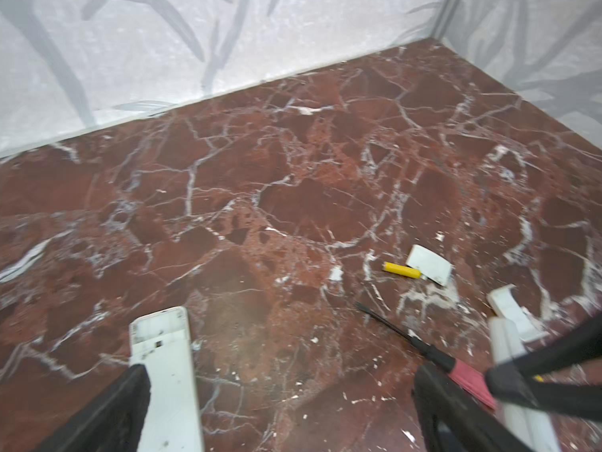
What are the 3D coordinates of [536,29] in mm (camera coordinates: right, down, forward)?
(472, -370, 580)

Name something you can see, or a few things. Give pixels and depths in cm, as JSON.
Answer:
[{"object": "screwdriver", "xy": [428, 352], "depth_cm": 28.7}]

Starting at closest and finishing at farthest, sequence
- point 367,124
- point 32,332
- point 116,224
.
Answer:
point 32,332 → point 116,224 → point 367,124

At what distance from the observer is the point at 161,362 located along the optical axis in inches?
9.52

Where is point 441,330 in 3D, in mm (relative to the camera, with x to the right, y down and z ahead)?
(156, 110, 313)

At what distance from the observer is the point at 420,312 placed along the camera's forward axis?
1.049 ft

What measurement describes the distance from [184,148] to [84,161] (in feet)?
0.46

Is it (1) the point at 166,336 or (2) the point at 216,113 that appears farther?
(2) the point at 216,113

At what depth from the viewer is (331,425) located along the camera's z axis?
9.91 inches

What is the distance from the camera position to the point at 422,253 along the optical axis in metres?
0.36

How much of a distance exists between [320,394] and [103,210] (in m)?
0.34

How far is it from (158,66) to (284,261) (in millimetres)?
373

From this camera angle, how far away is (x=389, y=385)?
276mm

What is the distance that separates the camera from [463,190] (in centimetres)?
43.1

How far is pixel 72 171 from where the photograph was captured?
0.36 m

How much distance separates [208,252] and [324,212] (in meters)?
0.16

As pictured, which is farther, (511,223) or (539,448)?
(511,223)

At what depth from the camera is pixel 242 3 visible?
438 mm
